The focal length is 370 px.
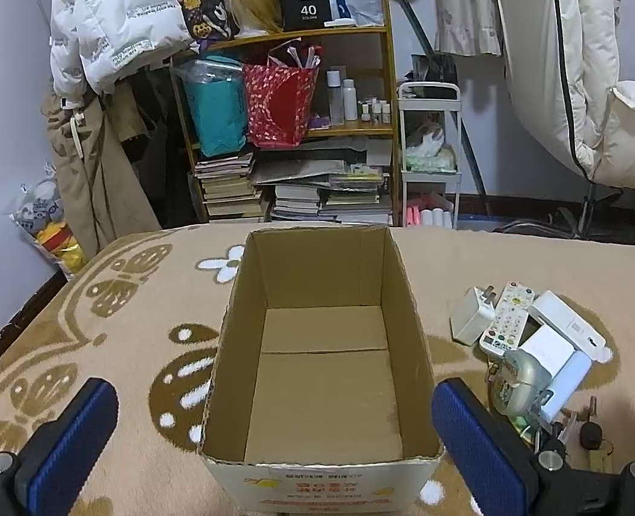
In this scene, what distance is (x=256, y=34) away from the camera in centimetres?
98.4

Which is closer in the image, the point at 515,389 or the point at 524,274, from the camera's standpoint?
the point at 515,389

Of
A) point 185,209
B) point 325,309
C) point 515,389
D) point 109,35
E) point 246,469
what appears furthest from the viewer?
point 185,209

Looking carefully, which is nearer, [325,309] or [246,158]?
[325,309]

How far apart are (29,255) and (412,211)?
4.418 ft

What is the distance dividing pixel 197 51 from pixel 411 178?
751 mm

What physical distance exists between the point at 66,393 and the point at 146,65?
0.84 metres

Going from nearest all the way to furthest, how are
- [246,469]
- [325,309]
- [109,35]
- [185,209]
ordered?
[246,469]
[325,309]
[109,35]
[185,209]

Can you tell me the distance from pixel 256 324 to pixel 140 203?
945mm

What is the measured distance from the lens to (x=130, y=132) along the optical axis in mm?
1041

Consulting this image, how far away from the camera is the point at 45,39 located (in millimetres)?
968

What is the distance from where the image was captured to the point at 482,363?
1.150 ft

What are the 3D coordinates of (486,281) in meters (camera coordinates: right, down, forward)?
(0.224, 0.028, 0.457)

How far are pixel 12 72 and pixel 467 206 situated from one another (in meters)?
1.80

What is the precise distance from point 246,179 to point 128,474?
1.02 meters

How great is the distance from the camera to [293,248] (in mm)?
374

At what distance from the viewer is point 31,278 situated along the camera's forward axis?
3.383 feet

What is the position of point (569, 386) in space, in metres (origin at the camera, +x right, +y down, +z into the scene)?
(0.247, 0.118, 0.285)

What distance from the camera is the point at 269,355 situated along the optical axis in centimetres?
37.2

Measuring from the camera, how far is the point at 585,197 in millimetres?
979

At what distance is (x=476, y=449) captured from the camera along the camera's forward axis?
79mm

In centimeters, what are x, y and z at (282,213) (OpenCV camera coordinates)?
(-11.5, -15.1, 125.6)

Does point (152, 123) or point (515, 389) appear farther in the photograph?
point (152, 123)
